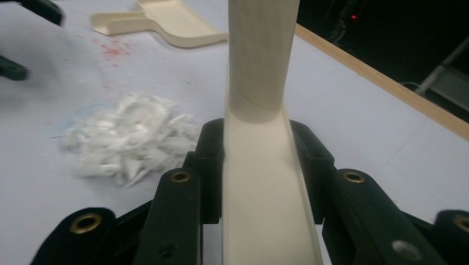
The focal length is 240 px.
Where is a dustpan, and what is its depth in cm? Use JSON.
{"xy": [166, 17], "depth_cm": 42.4}
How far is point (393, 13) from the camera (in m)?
1.45
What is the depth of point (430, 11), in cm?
128.5
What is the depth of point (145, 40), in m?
0.36
